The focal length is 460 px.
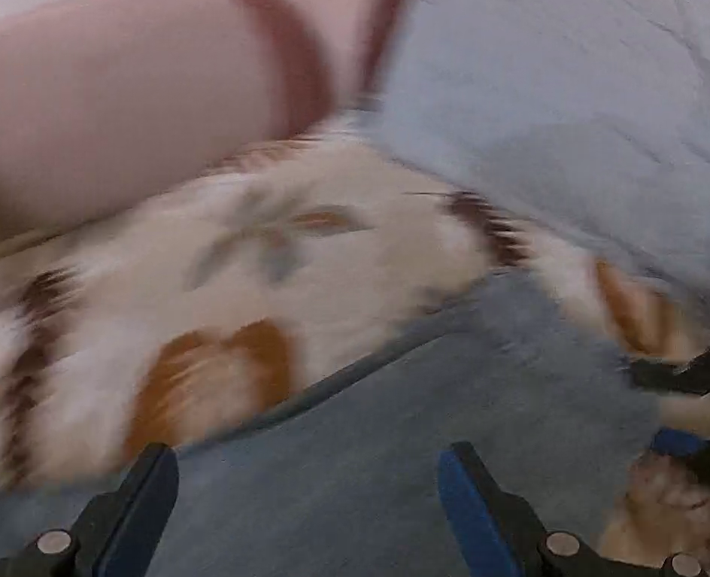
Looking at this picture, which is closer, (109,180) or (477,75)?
(109,180)

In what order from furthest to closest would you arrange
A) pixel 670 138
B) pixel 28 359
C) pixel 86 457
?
pixel 670 138, pixel 28 359, pixel 86 457

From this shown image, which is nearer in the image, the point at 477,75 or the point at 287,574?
the point at 287,574

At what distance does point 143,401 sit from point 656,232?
45.8cm

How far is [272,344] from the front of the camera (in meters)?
0.301

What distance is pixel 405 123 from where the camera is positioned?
49.4 cm

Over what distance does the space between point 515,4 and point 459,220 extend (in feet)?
0.814

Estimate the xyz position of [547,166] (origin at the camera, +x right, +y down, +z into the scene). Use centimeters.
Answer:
(19.6, -12.4, 42.8)

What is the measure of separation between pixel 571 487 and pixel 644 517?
0.062 meters

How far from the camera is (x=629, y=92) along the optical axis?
0.361 m

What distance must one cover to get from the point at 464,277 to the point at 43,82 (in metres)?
0.417

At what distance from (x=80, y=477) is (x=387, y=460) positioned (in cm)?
17.7

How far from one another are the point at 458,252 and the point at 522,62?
217 millimetres

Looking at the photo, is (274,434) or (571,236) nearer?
(274,434)

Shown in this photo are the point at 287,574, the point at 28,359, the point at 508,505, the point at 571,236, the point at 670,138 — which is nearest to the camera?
the point at 508,505

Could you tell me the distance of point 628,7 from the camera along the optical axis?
13.18 inches

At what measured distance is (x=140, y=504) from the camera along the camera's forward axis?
0.259 feet

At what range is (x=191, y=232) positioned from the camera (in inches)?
15.33

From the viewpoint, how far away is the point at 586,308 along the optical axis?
0.365 meters

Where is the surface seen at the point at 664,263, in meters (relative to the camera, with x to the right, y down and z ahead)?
(0.304, -0.031, 0.380)

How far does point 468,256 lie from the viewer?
395mm

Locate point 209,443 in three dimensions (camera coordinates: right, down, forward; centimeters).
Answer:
(-8.0, 8.6, 23.9)

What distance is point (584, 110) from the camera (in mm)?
391
